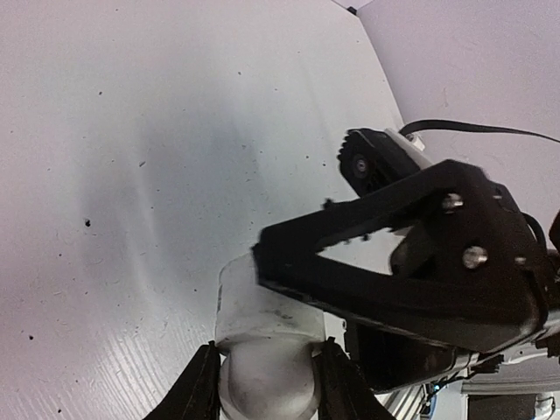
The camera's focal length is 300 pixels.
How far does the white stubby cylindrical fitting at (269, 332) lie from the point of view of this shot? Use cm. Roughly is fine. Reply in plain English.
About 8 centimeters.
The white stubby cylindrical fitting at (269, 332): does the gripper go up or down in its camera picture to point straight at it? Reply in plain English.
Go up to aim at the white stubby cylindrical fitting at (269, 332).
